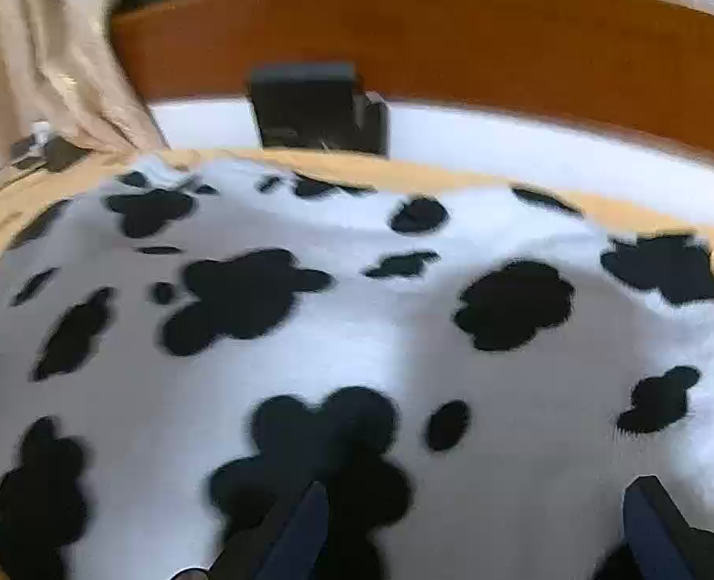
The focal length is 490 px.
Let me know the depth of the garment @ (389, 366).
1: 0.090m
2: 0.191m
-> 2
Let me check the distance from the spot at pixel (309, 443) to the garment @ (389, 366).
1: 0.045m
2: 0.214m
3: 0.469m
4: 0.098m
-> 1
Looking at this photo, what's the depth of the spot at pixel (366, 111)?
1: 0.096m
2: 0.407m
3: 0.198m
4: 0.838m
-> 2
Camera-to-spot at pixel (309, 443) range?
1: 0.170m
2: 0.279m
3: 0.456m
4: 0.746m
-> 1
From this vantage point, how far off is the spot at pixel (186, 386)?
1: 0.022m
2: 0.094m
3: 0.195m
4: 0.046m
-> 3
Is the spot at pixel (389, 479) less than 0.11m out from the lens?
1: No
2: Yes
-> 1
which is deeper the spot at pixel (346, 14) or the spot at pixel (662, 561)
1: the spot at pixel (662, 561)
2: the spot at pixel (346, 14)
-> 2
